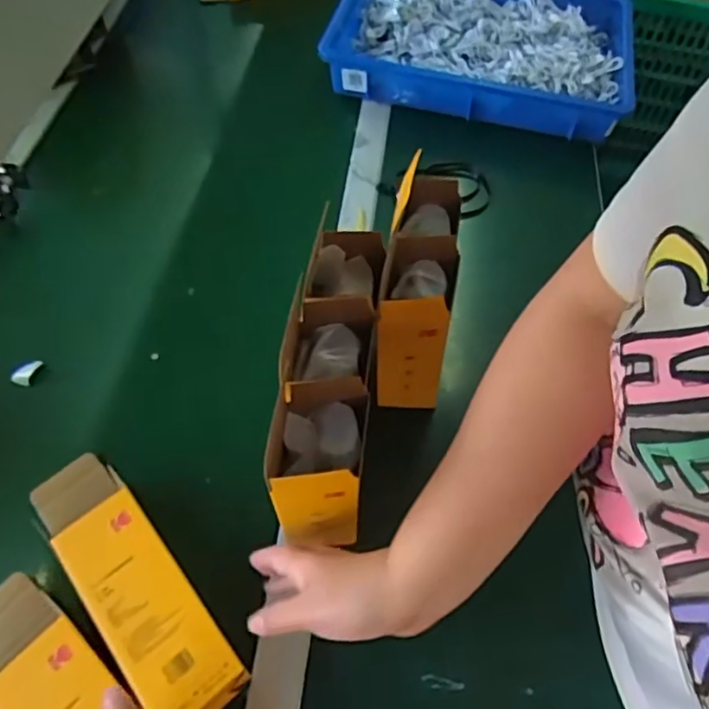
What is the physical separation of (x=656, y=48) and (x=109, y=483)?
1.105 m

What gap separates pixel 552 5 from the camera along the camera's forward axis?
2.901 feet

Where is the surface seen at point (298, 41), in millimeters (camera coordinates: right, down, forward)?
(-99, -557, 1057)

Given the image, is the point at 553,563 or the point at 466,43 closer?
the point at 553,563

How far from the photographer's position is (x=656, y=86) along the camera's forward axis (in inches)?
42.73

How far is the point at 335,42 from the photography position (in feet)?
2.760

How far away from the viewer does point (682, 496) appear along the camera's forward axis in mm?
240

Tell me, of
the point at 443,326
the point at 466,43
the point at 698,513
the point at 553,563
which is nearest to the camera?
the point at 698,513

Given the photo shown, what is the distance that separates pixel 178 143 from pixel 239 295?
0.436 meters

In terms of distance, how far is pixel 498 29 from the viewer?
89.2cm

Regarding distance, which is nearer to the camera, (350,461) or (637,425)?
(637,425)

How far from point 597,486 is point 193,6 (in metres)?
0.951

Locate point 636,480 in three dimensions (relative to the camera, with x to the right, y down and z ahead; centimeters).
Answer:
(12.0, 5.3, 26.1)

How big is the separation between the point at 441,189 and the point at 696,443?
368 mm

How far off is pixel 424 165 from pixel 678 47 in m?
0.616

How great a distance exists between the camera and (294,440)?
0.471 meters

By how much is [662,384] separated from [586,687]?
402 millimetres

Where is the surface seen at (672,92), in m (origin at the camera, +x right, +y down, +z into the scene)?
(0.618, -0.508, 1.100)

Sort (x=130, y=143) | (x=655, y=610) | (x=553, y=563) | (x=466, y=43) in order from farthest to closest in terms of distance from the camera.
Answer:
(x=130, y=143), (x=466, y=43), (x=553, y=563), (x=655, y=610)

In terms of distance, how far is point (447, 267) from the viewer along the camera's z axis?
51.9cm

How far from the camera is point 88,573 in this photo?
1.710 ft

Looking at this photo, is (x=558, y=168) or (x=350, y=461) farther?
(x=558, y=168)

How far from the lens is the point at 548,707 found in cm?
52.1
